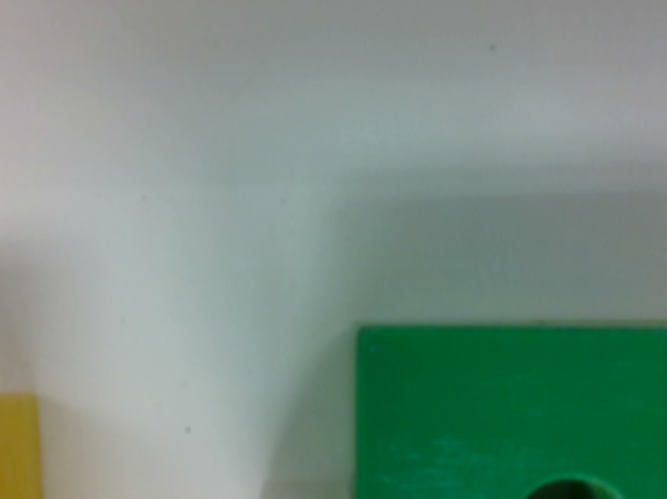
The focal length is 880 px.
Measured from the camera, the farther of point (x=373, y=393) and point (x=578, y=111) is point (x=578, y=111).
Measured from the camera, the farther of point (x=405, y=460) and point (x=252, y=261) is point (x=252, y=261).
The estimated depth of point (x=457, y=162) from the camera is 16 cm.
